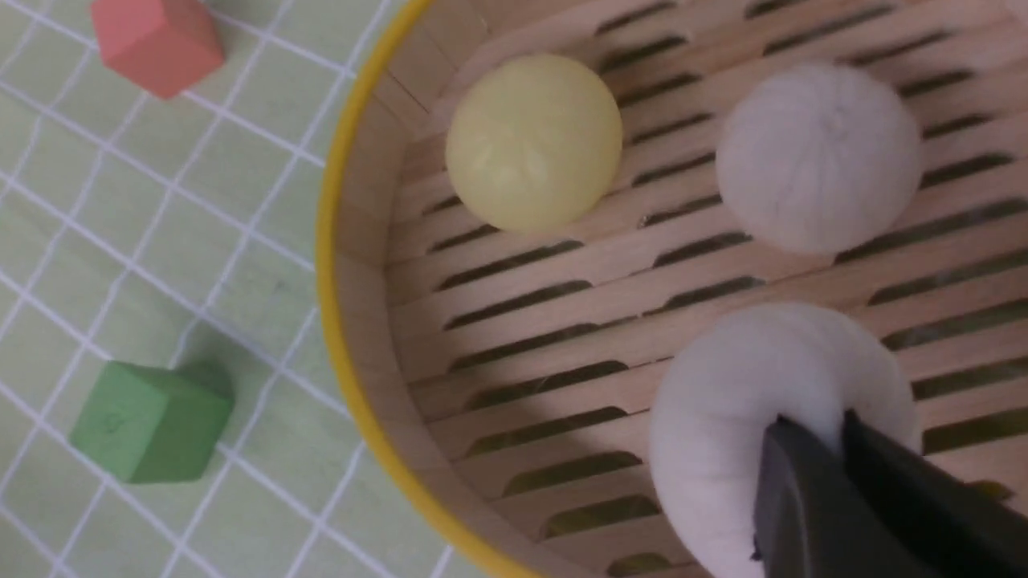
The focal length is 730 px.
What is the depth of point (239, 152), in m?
0.343
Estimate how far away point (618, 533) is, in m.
0.210
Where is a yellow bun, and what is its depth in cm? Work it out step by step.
Location: (534, 140)
Endpoints: (455, 192), (613, 97)
Size in the image = √((613 − 455)² + (192 − 97)²) = 184 px
Physical size ≈ 5.5 cm
Distance from the camera = focal length × physical size ÷ size in the image = 730 × 5.5 ÷ 184 = 21.8 cm
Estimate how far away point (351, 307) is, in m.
0.228
